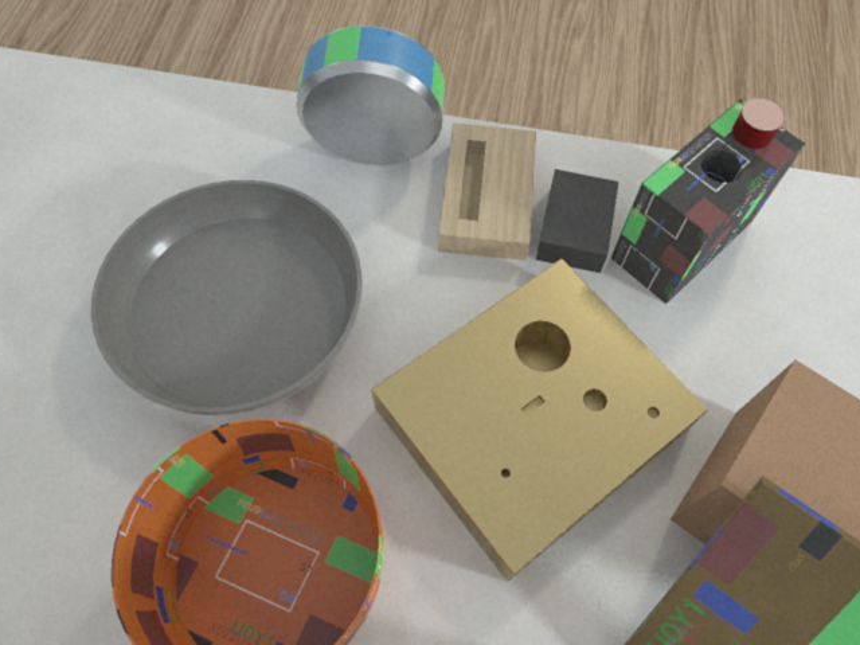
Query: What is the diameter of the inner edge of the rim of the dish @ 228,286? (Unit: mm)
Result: approximately 136 millimetres
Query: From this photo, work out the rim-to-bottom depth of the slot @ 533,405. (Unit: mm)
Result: approximately 4 millimetres
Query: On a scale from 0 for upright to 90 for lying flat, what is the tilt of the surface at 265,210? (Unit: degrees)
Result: approximately 34°
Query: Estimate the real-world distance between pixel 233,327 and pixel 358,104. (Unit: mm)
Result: approximately 143 millimetres
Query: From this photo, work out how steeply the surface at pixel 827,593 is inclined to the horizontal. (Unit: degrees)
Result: approximately 44°
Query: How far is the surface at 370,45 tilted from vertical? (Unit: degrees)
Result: approximately 87°
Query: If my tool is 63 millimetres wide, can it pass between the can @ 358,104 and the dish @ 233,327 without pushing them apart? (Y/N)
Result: N
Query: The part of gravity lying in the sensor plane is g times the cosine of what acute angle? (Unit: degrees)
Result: approximately 63°
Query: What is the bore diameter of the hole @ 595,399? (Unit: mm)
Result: approximately 12 millimetres
